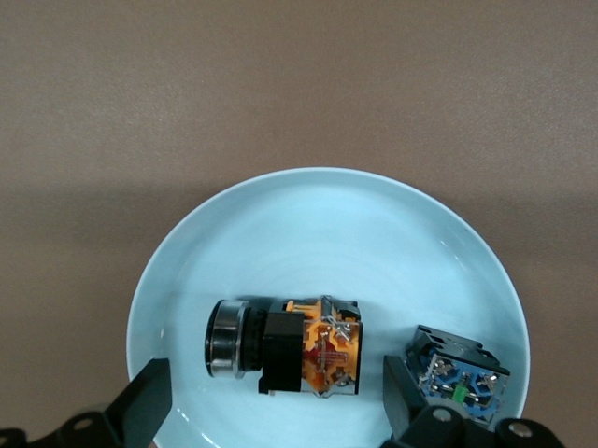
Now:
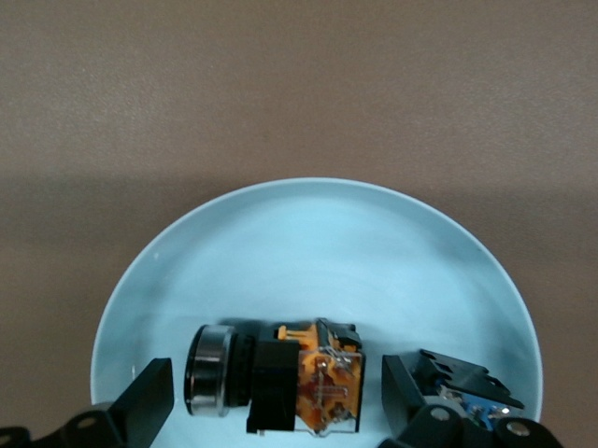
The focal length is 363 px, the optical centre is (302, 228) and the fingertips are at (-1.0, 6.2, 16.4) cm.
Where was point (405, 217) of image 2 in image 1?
[401, 202]
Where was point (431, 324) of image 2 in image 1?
[428, 302]
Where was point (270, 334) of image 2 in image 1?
[279, 307]
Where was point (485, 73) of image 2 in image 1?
[472, 70]
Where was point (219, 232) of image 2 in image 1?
[234, 218]
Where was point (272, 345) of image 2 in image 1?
[280, 315]
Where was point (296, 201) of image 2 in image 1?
[303, 188]
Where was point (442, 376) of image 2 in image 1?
[435, 346]
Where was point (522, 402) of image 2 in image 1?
[509, 370]
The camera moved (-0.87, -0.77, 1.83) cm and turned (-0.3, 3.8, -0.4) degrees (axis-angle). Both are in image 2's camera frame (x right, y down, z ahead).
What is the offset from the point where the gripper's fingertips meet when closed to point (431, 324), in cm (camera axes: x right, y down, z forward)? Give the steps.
Same point in image 1: (428, 302)
Lens distortion: small
Corrected for the turn = (428, 302) rotated by (0.3, -3.8, 0.4) degrees = (401, 299)
Shift in x = 401 - 431 = -30 px
Pixels from centre = 401 - 302 = 99 px
Depth = (focal length * move right - pixels from centre * move ahead) / shift = (363 * (-0.87) - 99 * 1.83) / (-30) = (-315.81 - 181.17) / (-30) = -496.98 / (-30) = 16.6 cm
Right of the camera = (x - centre x) * depth / focal length = (431 - 302) * 16.6 / 363 = 5.9 cm
Down from the camera = (y - centre y) * depth / focal length = (324 - 228) * 16.6 / 363 = 4.4 cm
From the fingertips = (right, down, depth) - fingertips = (5.9, 4.4, 16.6) - (-1.0, 6.2, 16.4) = (6.9, -1.8, 0.2) cm
Would the fingertips close on that exact spot? no
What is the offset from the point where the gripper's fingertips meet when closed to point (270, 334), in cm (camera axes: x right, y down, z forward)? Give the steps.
Same point in image 1: (279, 307)
Lens distortion: small
Corrected for the turn = (279, 307) rotated by (0.3, -3.8, 0.4) degrees = (254, 305)
Shift in y = 305 - 334 = -29 px
Pixels from centre = 305 - 228 = 77 px
Depth = (focal length * move down - pixels from centre * move ahead) / shift = (363 * (-0.77) - 77 * 1.83) / (-29) = (-279.51 - 140.91) / (-29) = -420.42 / (-29) = 14.5 cm
Right of the camera = (x - centre x) * depth / focal length = (270 - 302) * 14.5 / 363 = -1.3 cm
Down from the camera = (y - centre y) * depth / focal length = (334 - 228) * 14.5 / 363 = 4.2 cm
From the fingertips = (right, down, depth) - fingertips = (-1.3, 4.2, 14.5) - (-1.0, 6.2, 16.4) = (-0.3, -2.0, -1.9) cm
Would the fingertips close on that exact spot? no
